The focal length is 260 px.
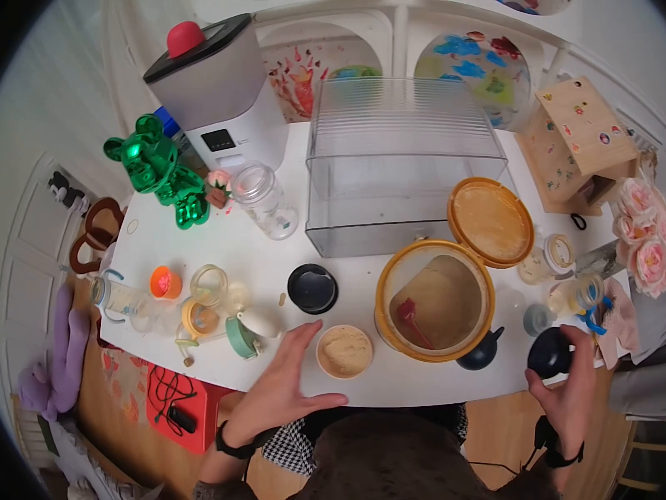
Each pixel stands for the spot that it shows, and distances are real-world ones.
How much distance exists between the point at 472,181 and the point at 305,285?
29.6cm

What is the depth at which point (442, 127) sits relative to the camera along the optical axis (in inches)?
17.28

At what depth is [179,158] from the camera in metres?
0.467

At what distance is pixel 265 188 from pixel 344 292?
0.202 meters

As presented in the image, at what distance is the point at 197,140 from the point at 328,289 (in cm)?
37.3

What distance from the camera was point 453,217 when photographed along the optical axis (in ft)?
0.894

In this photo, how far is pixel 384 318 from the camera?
23.8cm

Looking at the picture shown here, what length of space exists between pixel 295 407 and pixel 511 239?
0.336m

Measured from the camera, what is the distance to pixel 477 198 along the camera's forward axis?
0.295m

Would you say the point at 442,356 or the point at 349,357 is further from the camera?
the point at 349,357

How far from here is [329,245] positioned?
438 mm

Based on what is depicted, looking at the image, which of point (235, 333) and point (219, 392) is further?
point (219, 392)

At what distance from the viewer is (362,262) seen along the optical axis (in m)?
0.419

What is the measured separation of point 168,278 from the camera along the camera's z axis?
17.02 inches

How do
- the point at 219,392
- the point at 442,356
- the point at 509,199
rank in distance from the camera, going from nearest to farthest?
the point at 442,356 → the point at 509,199 → the point at 219,392

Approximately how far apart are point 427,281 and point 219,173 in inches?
17.48

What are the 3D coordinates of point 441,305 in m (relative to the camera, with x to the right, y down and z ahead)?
(0.152, 0.079, 0.331)

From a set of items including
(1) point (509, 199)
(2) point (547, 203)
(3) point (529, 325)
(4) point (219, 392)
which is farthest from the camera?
(4) point (219, 392)

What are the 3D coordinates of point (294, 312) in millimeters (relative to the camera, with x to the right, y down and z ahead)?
(-65, 103, 410)

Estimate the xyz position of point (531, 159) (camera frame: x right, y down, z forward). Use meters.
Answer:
(0.460, -0.214, 0.432)

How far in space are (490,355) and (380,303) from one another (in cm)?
23.8

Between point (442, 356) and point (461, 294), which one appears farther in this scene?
point (461, 294)

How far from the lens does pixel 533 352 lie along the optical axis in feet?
0.745
